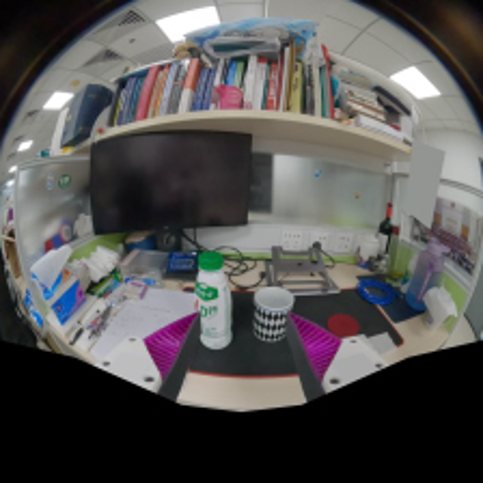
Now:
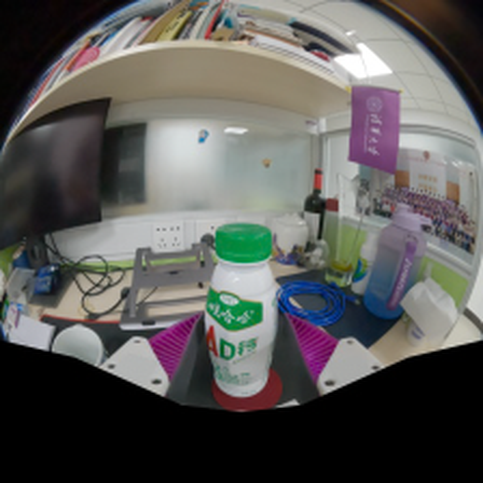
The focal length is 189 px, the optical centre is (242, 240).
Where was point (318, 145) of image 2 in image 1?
[390, 182]
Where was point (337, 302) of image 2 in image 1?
[389, 295]
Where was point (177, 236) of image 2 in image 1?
[298, 241]
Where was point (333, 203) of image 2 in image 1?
[396, 229]
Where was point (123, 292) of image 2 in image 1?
[261, 274]
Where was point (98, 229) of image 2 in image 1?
[236, 229]
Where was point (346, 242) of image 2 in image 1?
[401, 257]
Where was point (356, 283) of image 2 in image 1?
[403, 285]
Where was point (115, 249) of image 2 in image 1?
[249, 244]
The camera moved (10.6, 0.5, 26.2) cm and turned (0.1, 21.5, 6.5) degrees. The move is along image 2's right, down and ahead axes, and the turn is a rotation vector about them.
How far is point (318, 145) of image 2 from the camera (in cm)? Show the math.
Same point in image 1: (390, 182)
Lens distortion: too large to triangulate
Depth ~ 55.7 cm
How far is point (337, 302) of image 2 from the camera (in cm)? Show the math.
Same point in image 1: (389, 295)
Lens distortion: too large to triangulate
Depth ~ 34.6 cm
